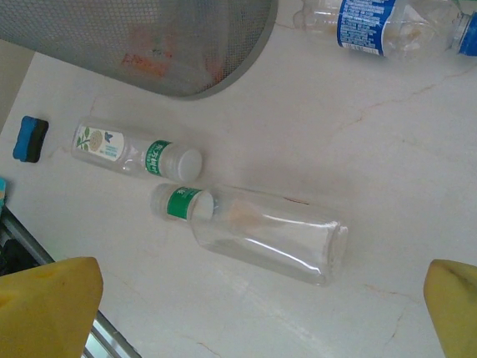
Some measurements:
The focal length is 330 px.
Q1. The blue-capped bottle @ (399,22) gets reached by a sideways scan starting at the image centre if the scan goes which way, right or left?
A1. right

Q2. If the blue-capped bottle @ (399,22) were pushed to the left in the image, would it end up nearer the photo's centre?
A2. yes

